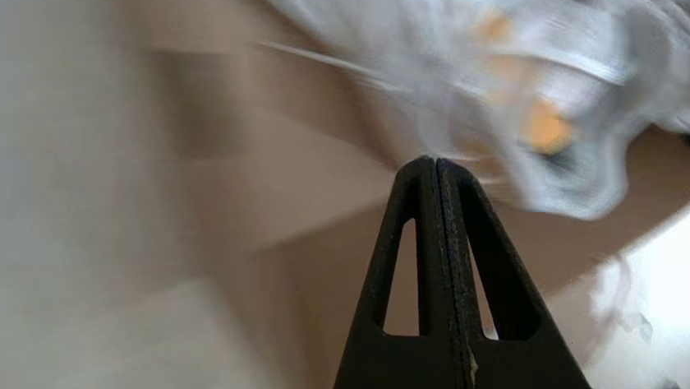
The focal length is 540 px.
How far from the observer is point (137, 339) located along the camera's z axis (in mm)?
322

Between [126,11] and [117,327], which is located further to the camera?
[117,327]

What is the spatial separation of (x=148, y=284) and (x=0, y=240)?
0.250ft

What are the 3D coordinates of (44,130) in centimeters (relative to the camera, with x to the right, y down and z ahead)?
(-13.2, -2.8, 24.7)

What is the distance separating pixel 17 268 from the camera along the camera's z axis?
26.8cm

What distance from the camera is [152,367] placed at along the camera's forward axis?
33.7cm

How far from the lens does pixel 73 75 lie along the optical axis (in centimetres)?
24.2

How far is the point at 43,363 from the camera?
0.975ft

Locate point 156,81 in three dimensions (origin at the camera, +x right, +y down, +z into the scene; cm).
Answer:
(-8.7, -5.3, 25.7)

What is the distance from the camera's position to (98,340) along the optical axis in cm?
30.8

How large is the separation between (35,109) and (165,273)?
11.2cm

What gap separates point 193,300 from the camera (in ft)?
1.083

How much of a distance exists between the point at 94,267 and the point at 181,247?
45 millimetres

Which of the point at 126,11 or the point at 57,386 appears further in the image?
the point at 57,386

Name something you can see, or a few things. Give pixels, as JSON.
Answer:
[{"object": "blurred shoes", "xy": [518, 52]}]

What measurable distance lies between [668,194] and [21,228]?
345 mm

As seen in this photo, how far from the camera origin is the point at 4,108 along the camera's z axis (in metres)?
0.235
